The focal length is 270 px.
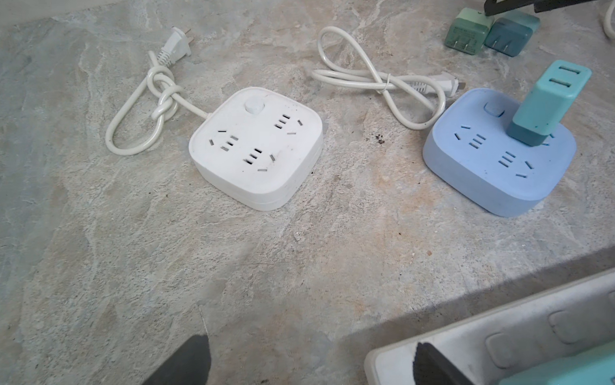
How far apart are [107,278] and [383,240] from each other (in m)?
0.213

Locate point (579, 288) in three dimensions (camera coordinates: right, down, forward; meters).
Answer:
(0.167, 0.055, 0.165)

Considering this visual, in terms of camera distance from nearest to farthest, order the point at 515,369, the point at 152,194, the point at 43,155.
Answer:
1. the point at 515,369
2. the point at 152,194
3. the point at 43,155

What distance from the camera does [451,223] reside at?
22.1cm

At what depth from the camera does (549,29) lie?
0.352 m

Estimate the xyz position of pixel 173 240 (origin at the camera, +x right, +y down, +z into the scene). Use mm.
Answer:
(-108, 36, 221)

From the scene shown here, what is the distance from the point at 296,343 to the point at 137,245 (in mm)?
145

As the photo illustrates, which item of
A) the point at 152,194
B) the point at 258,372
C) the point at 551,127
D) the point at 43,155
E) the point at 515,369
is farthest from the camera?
the point at 43,155

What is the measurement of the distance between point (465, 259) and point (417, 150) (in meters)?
0.101

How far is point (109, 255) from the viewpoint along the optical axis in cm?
21.7

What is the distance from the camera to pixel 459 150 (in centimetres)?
22.0

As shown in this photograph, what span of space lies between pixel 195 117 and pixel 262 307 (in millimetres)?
197

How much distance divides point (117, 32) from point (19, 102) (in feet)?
0.468

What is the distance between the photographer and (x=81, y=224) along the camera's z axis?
231 mm

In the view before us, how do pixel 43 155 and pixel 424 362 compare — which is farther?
pixel 43 155

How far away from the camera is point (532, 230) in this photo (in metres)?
0.216

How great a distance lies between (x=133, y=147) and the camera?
0.862 ft

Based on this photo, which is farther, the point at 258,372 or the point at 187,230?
the point at 187,230

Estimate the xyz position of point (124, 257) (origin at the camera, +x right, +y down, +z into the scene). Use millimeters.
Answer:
(-143, 48, 215)

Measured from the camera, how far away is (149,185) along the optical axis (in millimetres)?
248

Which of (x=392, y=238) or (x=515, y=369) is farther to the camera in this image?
(x=392, y=238)

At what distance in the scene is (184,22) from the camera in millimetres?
381

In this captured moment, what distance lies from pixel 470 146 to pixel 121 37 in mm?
441
